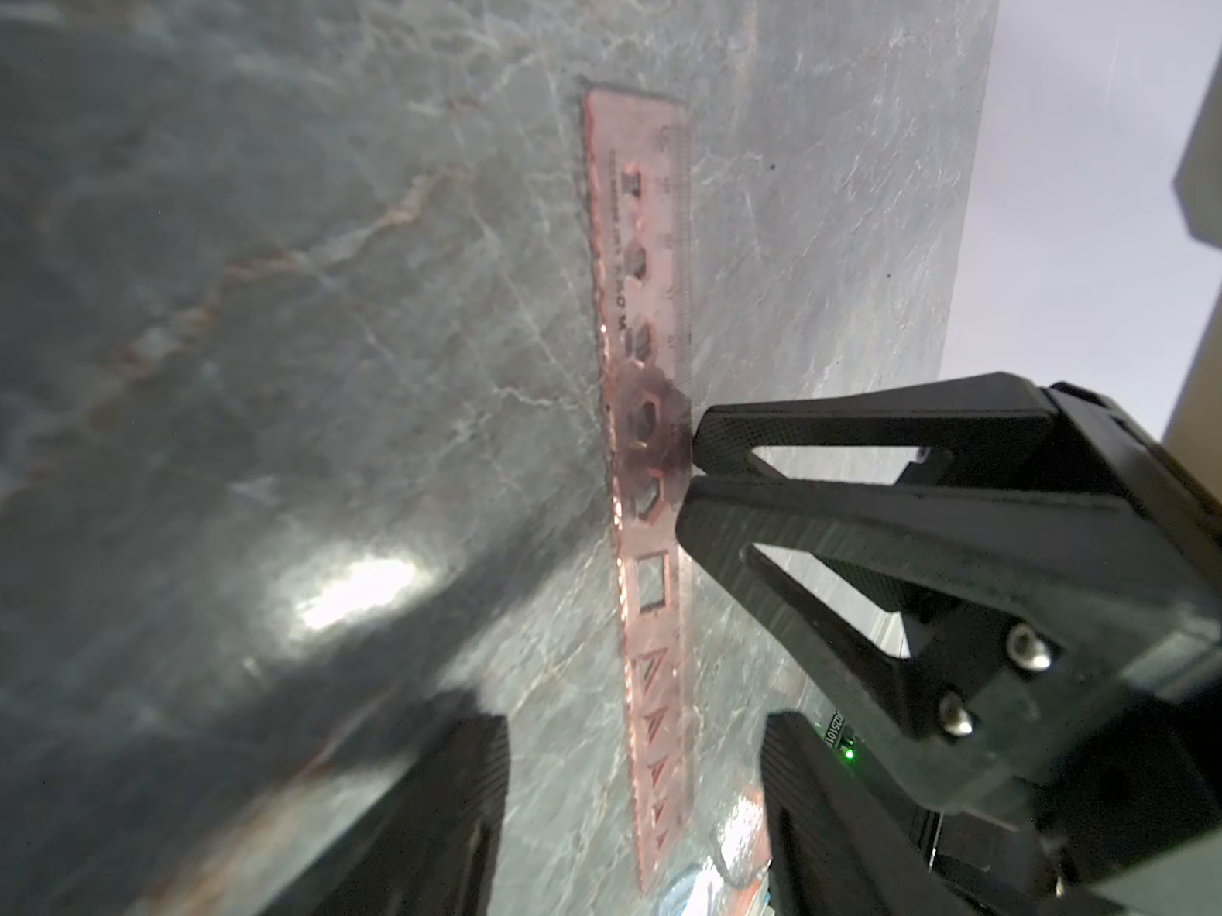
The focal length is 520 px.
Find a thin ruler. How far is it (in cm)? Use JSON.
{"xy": [633, 127], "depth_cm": 9.7}
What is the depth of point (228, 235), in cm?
5.4
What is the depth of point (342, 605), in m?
0.071
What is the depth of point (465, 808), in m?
0.071
